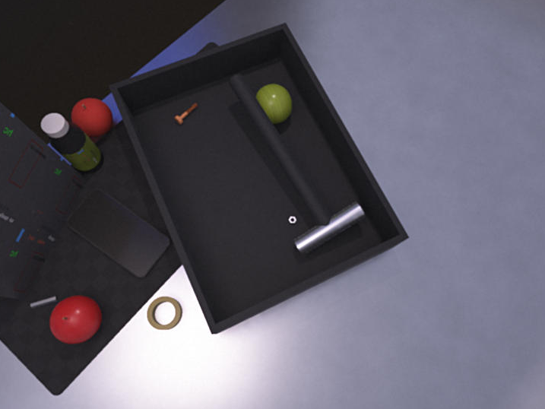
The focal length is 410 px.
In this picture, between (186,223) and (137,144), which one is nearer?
(137,144)

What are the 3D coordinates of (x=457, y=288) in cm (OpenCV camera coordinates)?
(28.6, 13.0, 63.4)

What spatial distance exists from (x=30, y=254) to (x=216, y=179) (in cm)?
28.4

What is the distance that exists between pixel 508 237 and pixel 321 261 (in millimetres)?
309

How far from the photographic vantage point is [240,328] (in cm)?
60.6

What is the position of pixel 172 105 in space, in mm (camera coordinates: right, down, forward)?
(-171, -169, 706)

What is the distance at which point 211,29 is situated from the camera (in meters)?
0.758

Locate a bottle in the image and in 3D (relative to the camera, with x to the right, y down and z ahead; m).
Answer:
(72,144), at (-0.278, -0.084, 0.579)

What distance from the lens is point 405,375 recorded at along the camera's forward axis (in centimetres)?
59.4

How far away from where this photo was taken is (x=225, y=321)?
536 mm

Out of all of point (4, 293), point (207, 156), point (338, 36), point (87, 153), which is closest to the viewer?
point (4, 293)

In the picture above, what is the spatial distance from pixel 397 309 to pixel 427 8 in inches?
22.66

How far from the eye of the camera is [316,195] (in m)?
0.620

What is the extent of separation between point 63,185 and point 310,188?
0.361 meters

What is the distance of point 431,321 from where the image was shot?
2.027ft

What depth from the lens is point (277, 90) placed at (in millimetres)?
650

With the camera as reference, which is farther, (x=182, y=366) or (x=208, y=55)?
(x=208, y=55)

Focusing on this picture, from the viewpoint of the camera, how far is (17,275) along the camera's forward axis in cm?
56.8
